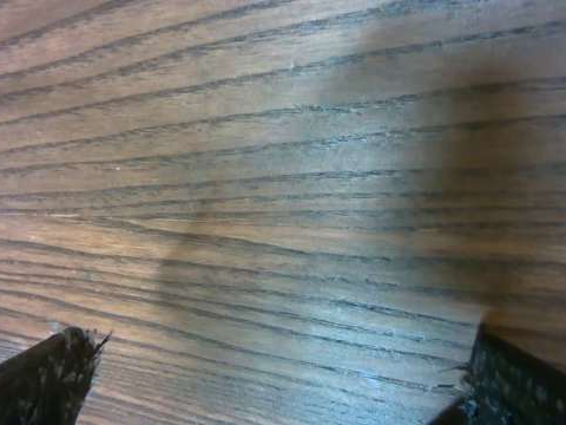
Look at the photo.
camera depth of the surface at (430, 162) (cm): 8.7
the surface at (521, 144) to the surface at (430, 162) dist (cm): 1.8
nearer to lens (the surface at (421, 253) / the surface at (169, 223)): surface at (421, 253)
